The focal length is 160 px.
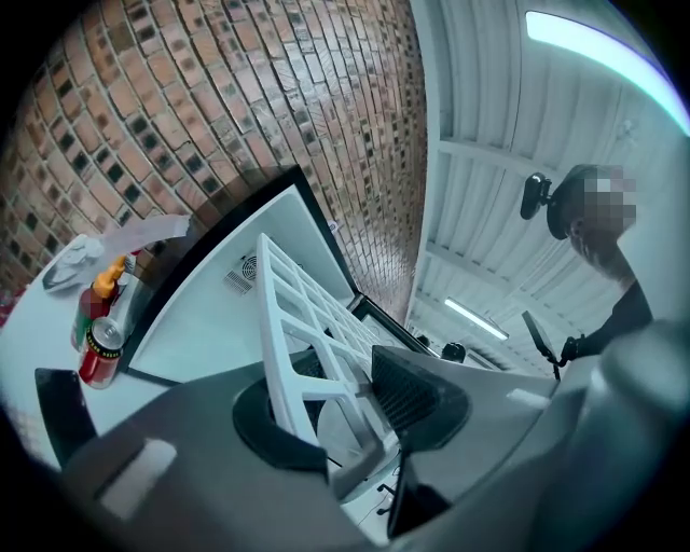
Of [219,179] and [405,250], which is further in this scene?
[405,250]

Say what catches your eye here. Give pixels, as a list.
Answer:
- side table [43,325]

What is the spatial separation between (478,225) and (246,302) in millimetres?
2266

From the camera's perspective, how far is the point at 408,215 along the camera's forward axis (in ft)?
4.279

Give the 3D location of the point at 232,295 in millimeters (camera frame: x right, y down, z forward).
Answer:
(-337, 68, 420)

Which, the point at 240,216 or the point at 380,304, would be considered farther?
the point at 380,304

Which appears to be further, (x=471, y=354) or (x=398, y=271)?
(x=471, y=354)

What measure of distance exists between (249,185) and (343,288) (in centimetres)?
35.2

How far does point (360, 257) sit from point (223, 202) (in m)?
0.927

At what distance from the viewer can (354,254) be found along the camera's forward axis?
41.02 inches

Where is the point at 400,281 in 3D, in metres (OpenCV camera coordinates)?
(0.729, 0.121, 2.133)

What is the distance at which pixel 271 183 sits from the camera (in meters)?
0.197

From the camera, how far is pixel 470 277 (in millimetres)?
2049

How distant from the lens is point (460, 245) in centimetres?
196.2

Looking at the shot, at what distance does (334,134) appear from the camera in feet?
1.712

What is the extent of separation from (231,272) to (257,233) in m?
0.130

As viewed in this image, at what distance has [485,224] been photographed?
4.863ft

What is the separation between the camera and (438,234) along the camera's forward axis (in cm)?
214.6
